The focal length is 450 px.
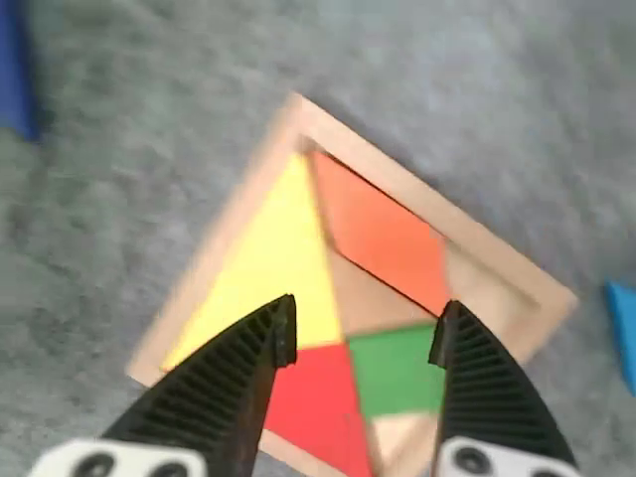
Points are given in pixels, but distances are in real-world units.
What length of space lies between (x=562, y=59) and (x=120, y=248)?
6.57 inches

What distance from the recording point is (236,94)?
15.0cm

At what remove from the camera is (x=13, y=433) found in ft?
0.606

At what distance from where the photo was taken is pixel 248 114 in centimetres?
15.2

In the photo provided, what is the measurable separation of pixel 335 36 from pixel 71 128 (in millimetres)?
94

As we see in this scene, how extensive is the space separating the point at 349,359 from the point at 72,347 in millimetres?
108

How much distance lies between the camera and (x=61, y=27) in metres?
0.143

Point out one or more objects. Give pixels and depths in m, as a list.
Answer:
- square wooden tray (299, 111): 0.145 m
- yellow triangle (269, 258): 0.157 m
- red triangle (309, 407): 0.174 m
- orange parallelogram (383, 234): 0.155 m
- green square (393, 371): 0.169 m

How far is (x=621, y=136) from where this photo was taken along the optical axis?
0.157m

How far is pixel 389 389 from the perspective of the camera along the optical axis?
6.74 inches

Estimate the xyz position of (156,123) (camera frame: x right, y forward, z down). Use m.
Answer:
(-0.058, 0.152, -0.039)

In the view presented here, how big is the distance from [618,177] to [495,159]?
0.045 meters

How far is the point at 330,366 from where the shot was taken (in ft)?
0.555

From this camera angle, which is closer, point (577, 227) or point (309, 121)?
point (309, 121)

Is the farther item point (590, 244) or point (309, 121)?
point (590, 244)

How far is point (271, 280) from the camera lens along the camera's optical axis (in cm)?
15.9

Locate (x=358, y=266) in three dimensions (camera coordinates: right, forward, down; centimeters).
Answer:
(1.1, 15.9, 1.0)
